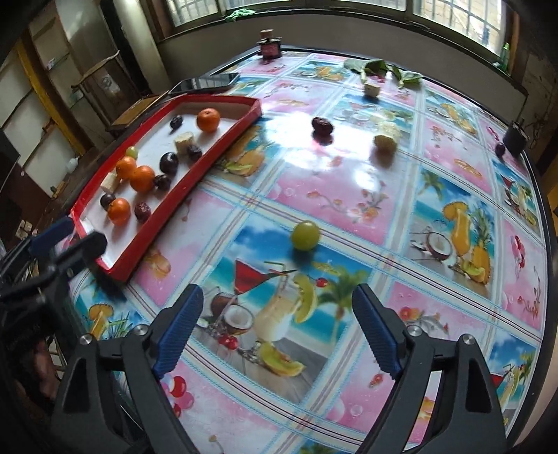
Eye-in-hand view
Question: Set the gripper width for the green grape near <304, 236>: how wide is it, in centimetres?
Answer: 2.3 cm.

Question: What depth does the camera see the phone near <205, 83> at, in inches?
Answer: 14.9 in.

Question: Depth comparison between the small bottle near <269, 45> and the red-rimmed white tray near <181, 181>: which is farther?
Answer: The small bottle.

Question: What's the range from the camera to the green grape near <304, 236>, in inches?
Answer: 6.6 in.

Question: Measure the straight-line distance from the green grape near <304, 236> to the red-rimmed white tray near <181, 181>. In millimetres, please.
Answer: 137 mm.

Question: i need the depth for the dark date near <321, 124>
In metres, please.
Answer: 0.234 m.

